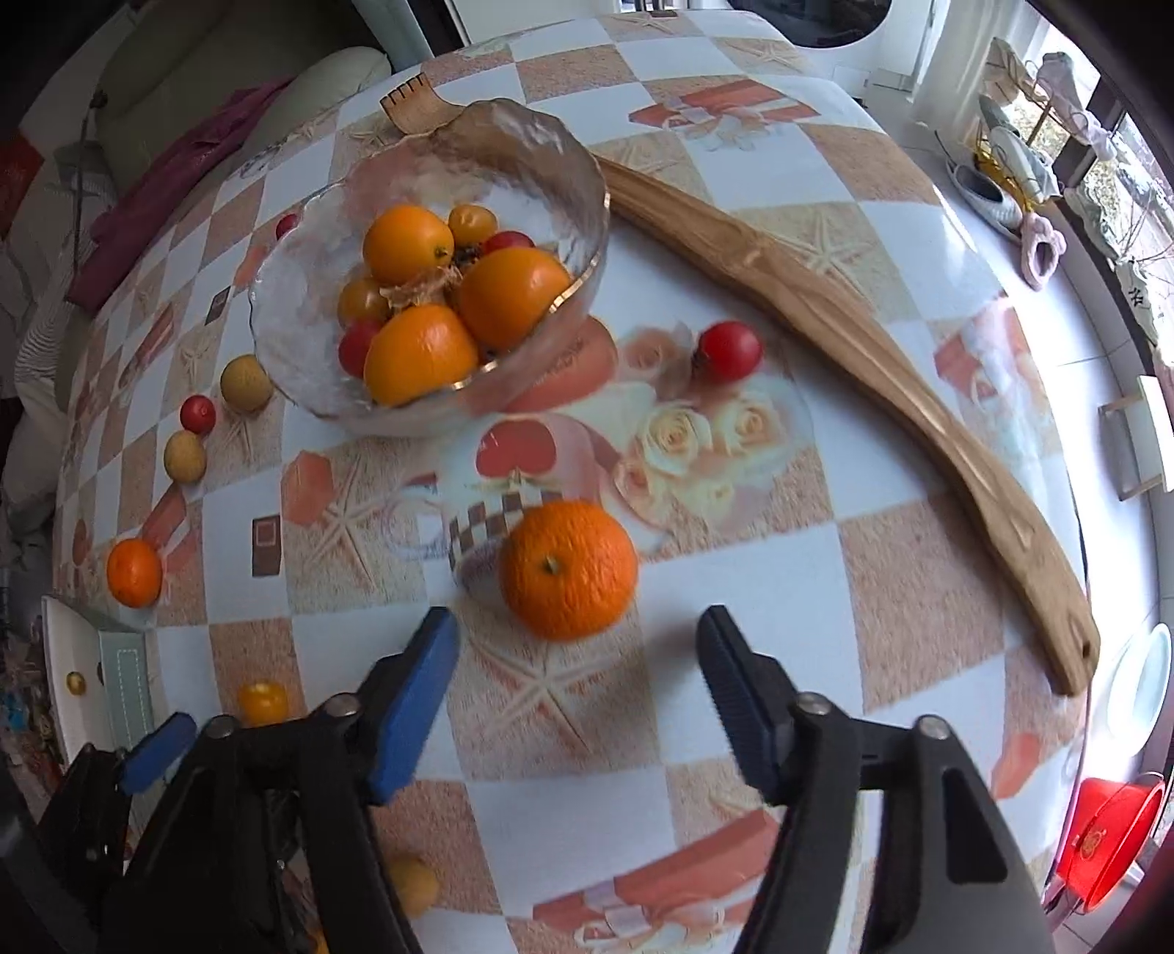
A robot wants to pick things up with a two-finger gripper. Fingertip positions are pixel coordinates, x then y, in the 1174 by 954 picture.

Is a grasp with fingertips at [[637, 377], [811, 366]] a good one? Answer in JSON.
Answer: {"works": false, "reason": "blocked"}

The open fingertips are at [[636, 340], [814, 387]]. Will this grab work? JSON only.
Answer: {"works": false, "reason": "blocked"}

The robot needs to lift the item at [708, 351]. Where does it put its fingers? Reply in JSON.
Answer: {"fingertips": [[712, 412], [735, 316]]}

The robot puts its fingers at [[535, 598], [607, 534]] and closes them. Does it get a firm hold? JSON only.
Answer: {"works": false, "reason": "too_narrow"}

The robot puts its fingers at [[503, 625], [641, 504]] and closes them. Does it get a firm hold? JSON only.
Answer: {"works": true}

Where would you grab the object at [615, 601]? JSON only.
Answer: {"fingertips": [[569, 672], [584, 471]]}

